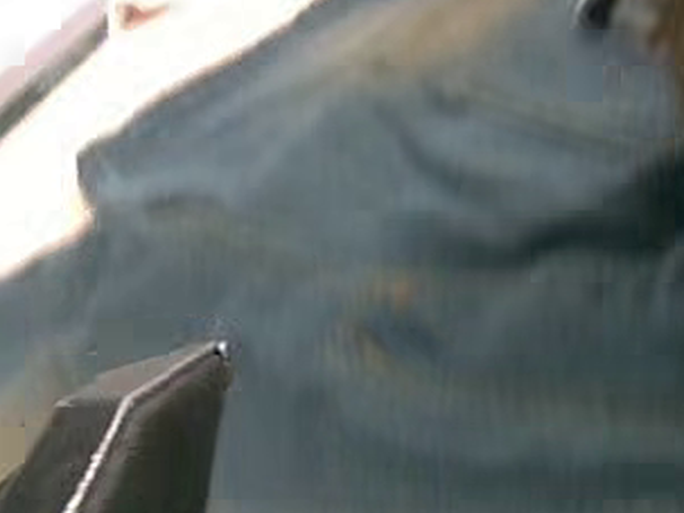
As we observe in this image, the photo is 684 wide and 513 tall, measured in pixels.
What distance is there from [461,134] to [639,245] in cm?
9.9

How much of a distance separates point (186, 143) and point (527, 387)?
26.2 cm

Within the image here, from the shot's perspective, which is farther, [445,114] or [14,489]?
[445,114]

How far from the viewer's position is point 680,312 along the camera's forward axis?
0.590 ft

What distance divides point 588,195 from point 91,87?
18.64 inches

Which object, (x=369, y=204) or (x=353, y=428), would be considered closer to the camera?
(x=353, y=428)

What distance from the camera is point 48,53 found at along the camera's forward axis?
32.94 inches

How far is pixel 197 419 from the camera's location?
0.304 feet

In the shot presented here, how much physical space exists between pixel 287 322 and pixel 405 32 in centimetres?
18.9

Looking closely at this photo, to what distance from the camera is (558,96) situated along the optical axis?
28.2 centimetres

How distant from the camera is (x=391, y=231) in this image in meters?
0.263

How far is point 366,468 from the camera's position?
0.198 metres

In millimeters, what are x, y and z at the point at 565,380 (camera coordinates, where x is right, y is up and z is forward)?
(47, -26, 183)

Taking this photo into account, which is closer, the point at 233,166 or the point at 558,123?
the point at 558,123

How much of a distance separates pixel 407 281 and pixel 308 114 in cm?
14.6

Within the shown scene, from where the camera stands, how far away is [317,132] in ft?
1.118

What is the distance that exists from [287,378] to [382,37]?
22.1 cm

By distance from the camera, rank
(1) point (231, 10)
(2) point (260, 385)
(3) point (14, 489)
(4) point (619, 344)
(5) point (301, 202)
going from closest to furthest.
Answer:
(3) point (14, 489)
(4) point (619, 344)
(2) point (260, 385)
(5) point (301, 202)
(1) point (231, 10)

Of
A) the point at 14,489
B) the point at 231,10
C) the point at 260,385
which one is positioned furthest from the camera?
the point at 231,10

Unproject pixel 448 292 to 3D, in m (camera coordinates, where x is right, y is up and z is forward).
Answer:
(0.027, -0.009, 0.226)

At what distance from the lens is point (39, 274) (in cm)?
36.7

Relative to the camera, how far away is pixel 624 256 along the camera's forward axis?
0.204m

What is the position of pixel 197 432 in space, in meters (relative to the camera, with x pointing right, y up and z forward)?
(-0.015, -0.018, 0.092)
